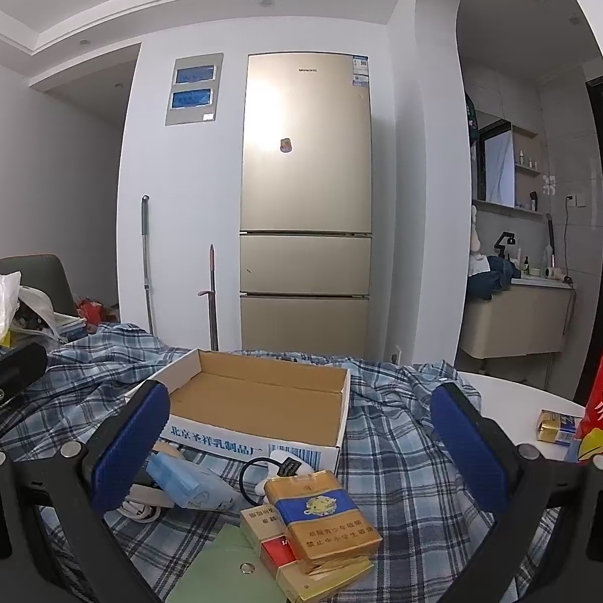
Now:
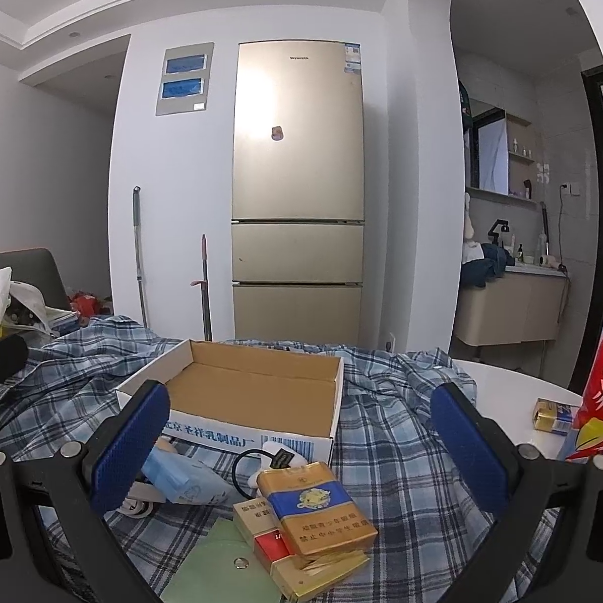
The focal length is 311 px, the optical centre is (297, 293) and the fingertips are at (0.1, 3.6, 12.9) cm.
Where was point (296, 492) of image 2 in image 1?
[302, 499]
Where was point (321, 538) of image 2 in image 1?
[327, 543]
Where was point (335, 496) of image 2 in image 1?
[341, 503]
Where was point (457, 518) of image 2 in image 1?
[460, 527]
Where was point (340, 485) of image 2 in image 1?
[345, 494]
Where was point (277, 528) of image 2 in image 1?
[284, 533]
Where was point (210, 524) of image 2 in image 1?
[217, 530]
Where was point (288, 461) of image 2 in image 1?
[295, 469]
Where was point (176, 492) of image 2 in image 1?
[186, 497]
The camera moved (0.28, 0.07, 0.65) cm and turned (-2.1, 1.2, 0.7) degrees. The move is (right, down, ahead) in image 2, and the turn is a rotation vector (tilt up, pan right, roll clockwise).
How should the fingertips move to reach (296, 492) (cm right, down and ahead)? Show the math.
Same point in image 1: (302, 499)
Lens distortion: too large to triangulate
Depth by eye ≈ 18.3 cm
Right of the camera ≈ -0.1 cm
Down from the camera ≈ 13.7 cm
Offset = (right, down, depth) - fingertips = (-0.1, 13.7, 18.3) - (0.1, 3.6, 12.9) = (-0.2, 10.1, 5.4) cm
Would closing now pinch that exact spot? no
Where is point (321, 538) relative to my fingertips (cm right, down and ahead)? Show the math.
Same point in image 1: (327, 543)
Lens distortion: too large to triangulate
Depth by eye ≈ 14.2 cm
Right of the camera ≈ 1.4 cm
Down from the camera ≈ 14.5 cm
Offset = (right, down, depth) - fingertips = (1.4, 14.5, 14.2) - (0.1, 3.6, 12.9) = (1.3, 10.9, 1.3) cm
Would closing now pinch that exact spot? no
